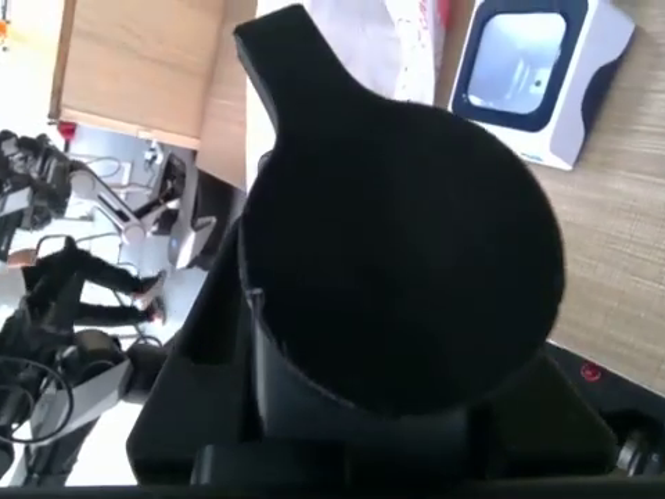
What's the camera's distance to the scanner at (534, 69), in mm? 330
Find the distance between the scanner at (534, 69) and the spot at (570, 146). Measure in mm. 61
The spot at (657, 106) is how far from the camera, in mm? 330
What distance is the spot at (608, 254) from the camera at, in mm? 345
